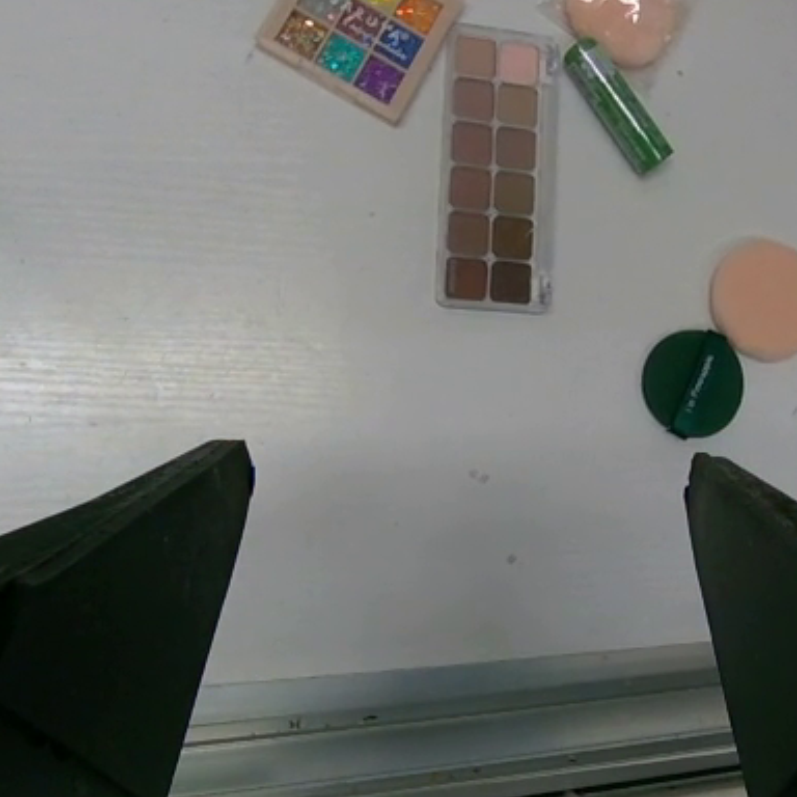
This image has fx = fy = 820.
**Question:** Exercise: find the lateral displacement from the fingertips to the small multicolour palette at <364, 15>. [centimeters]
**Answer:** For the small multicolour palette at <364, 15>: 5.5 centimeters to the left.

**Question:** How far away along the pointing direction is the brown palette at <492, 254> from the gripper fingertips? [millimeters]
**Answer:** 196 millimeters.

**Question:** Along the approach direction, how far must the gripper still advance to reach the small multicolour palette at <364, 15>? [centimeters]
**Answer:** 27.3 centimeters ahead.

